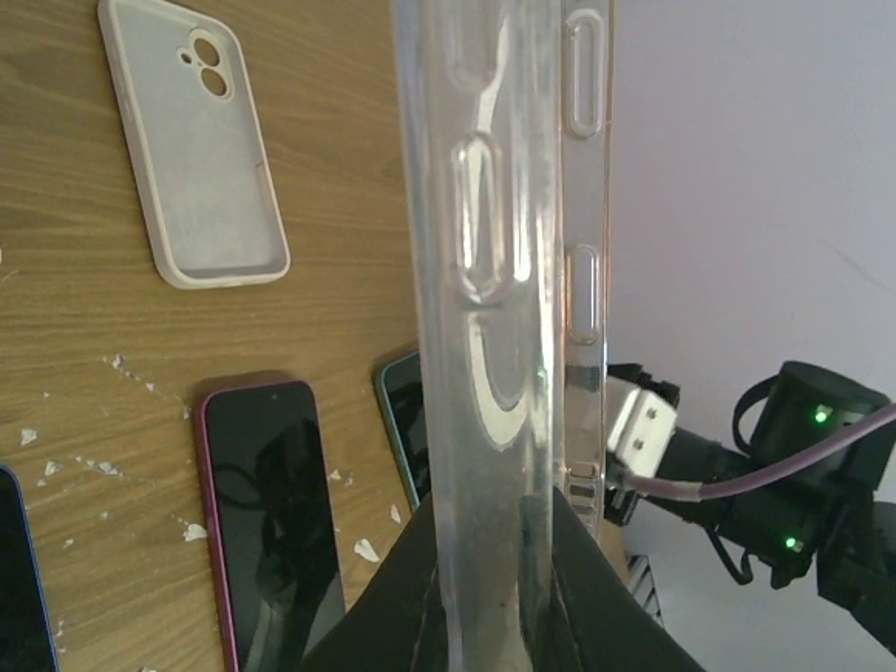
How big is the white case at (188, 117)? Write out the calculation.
True size ≈ 15.4 cm
Edge pixels: (161, 0), (228, 284)
Size in pixels = √((228 - 161)² + (284 - 0)²) = 292 px
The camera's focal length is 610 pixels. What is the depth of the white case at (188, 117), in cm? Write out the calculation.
Distance from the camera = focal length · true size / size in pixels = 610 · 15.4 / 292 = 32.2 cm
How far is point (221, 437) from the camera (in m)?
0.290
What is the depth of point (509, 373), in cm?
7.7
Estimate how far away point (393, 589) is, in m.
0.063
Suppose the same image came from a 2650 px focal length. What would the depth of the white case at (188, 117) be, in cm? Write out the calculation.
Distance from the camera = focal length · true size / size in pixels = 2650 · 15.4 / 292 = 139.8 cm
